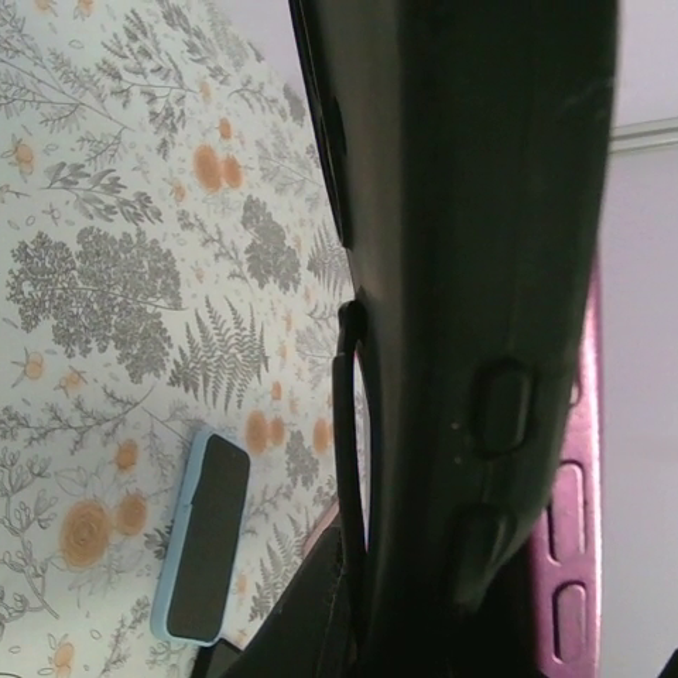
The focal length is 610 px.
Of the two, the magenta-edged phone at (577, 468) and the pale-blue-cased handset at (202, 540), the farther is the pale-blue-cased handset.
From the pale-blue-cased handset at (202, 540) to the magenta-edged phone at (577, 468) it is 45.1 centimetres.
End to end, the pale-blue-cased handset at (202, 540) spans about 14.8 centimetres.
